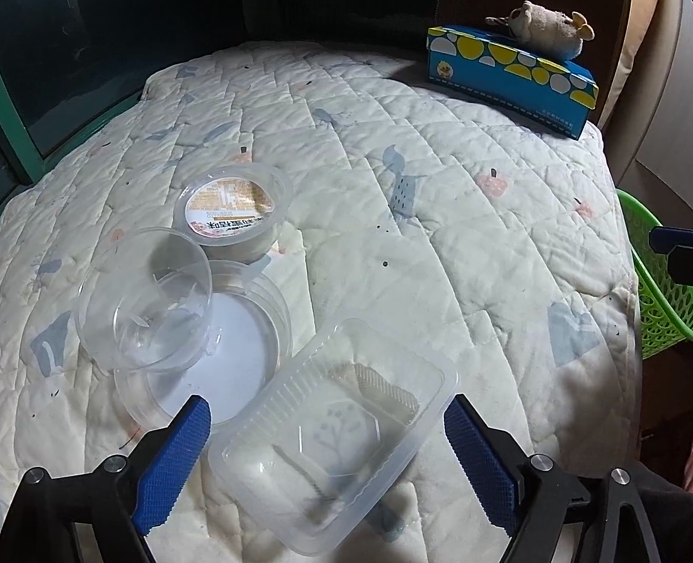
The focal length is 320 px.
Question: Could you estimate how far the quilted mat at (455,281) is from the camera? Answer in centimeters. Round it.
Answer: 17 cm.

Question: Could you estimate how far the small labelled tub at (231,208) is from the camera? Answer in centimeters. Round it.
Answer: 18 cm.

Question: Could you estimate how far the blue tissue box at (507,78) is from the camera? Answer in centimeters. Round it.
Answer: 30 cm.

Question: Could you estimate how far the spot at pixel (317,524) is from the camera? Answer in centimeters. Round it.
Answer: 10 cm.

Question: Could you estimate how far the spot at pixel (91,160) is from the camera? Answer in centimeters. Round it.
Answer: 30 cm.

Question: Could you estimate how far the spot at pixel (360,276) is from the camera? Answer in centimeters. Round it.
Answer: 18 cm.

